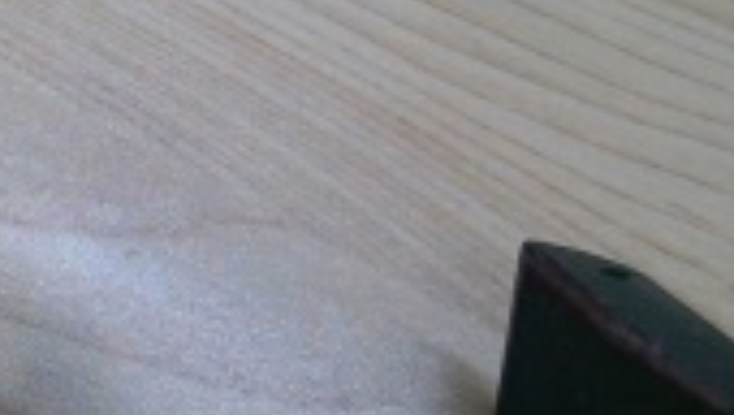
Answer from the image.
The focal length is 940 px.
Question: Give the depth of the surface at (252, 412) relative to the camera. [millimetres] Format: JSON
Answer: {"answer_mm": 109}

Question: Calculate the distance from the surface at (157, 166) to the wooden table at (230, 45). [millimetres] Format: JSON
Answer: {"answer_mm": 24}

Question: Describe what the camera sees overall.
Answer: A pale wooden surface with curving grain lines fills most of the view, with a soft bluish-white sheen at the lower left. A dark, blocky object with a slanted top edge pokes in at the lower right, and it may be part of the gripper. The picture is rather blurry.

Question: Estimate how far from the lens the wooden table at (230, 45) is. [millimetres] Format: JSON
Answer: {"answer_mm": 138}

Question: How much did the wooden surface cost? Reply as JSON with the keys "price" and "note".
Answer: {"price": null, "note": "The price can't be told from the photo."}

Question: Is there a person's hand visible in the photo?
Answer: No, there is no hand in view.

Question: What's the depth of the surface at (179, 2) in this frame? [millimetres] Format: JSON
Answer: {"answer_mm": 141}

